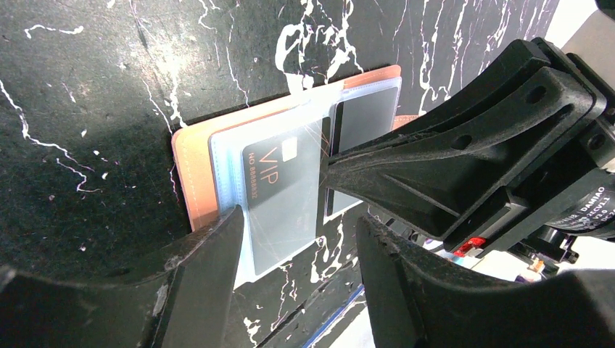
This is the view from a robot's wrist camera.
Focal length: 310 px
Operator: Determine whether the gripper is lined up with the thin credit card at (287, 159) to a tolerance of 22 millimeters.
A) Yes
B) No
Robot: A)
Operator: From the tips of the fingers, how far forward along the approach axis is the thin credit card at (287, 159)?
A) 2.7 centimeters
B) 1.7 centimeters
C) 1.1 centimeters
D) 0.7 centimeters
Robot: A)
